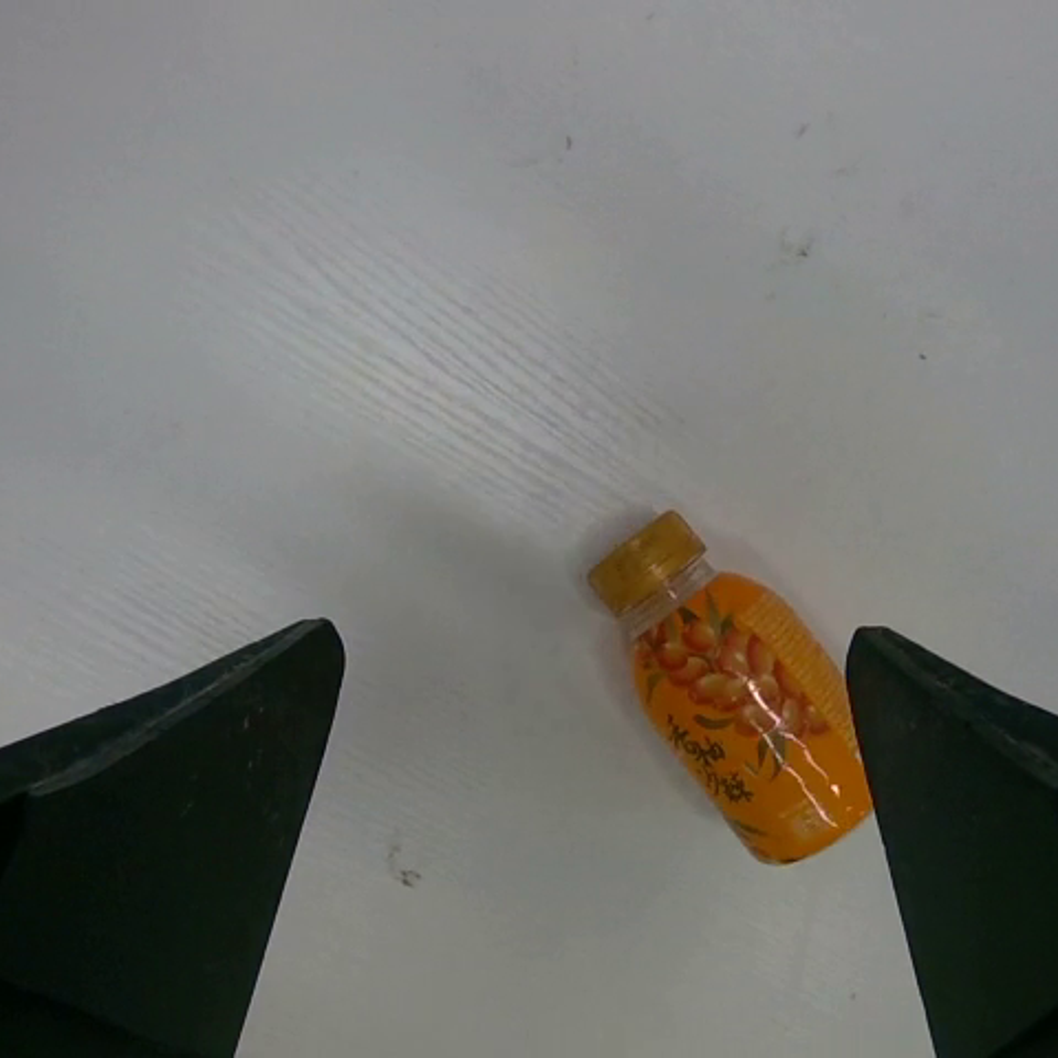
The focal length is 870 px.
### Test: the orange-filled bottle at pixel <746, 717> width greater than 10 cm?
no

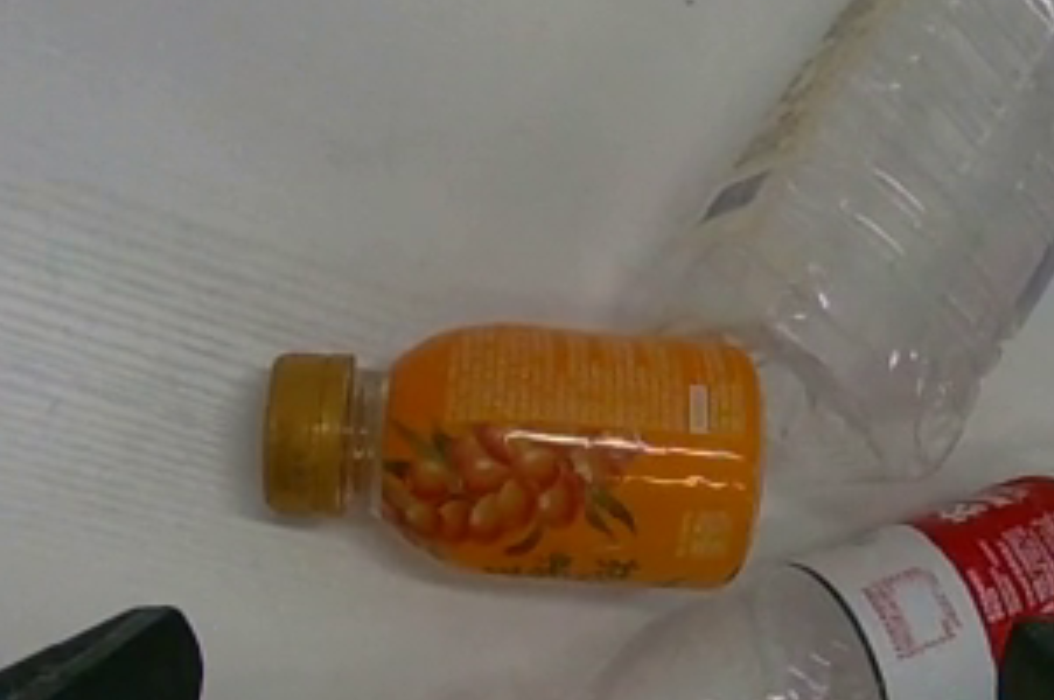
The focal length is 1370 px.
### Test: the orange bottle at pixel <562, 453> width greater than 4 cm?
yes

